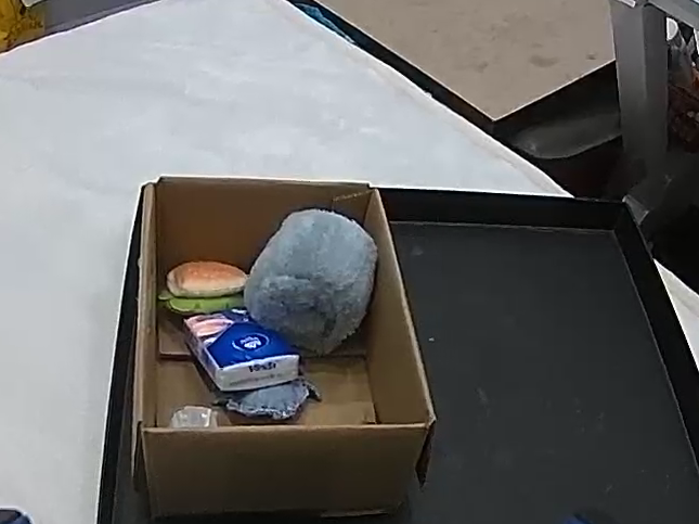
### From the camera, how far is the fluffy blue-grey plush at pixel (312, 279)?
19.5 inches

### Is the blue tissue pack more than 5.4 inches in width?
no

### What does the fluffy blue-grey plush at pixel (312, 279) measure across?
3.0 inches

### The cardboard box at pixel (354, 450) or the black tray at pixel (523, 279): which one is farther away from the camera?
the black tray

